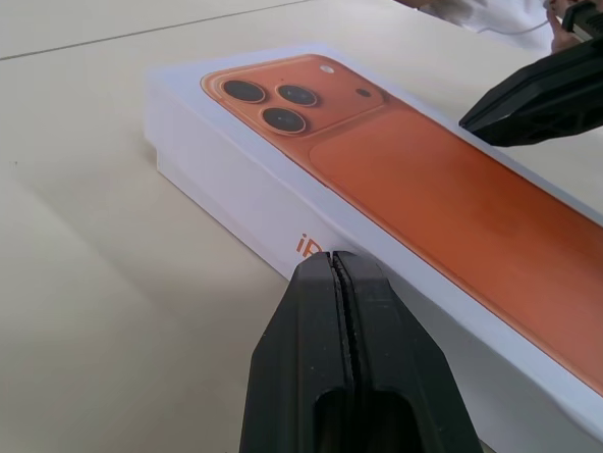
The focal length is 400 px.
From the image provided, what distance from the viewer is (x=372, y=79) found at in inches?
6.89

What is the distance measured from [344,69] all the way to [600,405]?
5.71 inches

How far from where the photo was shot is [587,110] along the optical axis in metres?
0.153

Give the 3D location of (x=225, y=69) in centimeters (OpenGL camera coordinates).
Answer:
(-2.7, 5.6, -14.4)

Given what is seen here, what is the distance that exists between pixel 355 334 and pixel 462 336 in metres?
0.036

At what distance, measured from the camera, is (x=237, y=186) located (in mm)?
120

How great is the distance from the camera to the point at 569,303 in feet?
0.340

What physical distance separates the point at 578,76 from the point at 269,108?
4.45 inches

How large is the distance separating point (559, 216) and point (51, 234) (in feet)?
0.557

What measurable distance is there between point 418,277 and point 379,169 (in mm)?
42

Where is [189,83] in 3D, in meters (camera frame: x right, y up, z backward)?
(-0.037, 0.047, -0.131)

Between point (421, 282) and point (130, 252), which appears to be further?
point (130, 252)

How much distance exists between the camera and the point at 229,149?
0.116m

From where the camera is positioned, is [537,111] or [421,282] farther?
[537,111]

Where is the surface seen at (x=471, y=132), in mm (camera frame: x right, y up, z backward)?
(70, 39, -168)

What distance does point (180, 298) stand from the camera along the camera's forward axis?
123 mm

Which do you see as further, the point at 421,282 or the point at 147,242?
the point at 147,242

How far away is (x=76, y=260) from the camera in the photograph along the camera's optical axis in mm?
125

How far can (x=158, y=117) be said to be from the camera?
0.446 feet

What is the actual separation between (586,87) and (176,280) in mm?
160

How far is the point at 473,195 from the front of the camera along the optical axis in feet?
0.431
